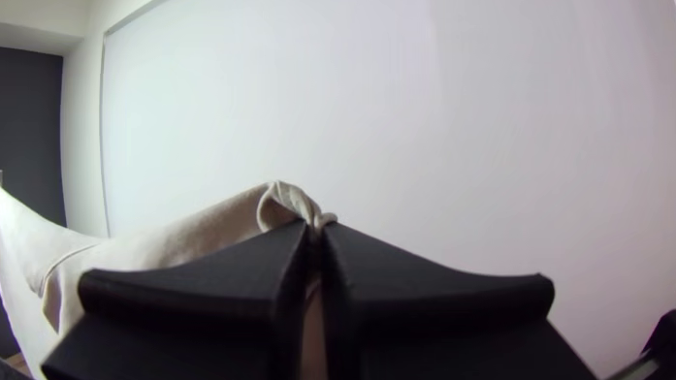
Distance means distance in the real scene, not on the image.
Q1. Say how far point (x=68, y=108) is from point (x=71, y=141).
A1. roughly 17.8 cm

Q2. what's the real distance point (x=171, y=111) to point (x=211, y=146)
A2. roughly 20.6 cm

Q3. How far apart are point (x=456, y=127) and point (x=313, y=15) in real space, point to point?
A3. roughly 38.3 cm

Q4. How far away from the viewer does point (x=211, y=146) sit?
A4. roughly 82.0 cm

Q5. what is distance of point (x=456, y=127) to the camera
A5. roughly 57.6 cm

Q6. Which one is less deep in the scene, point (x=162, y=189) or point (x=71, y=141)?
A6. point (x=162, y=189)

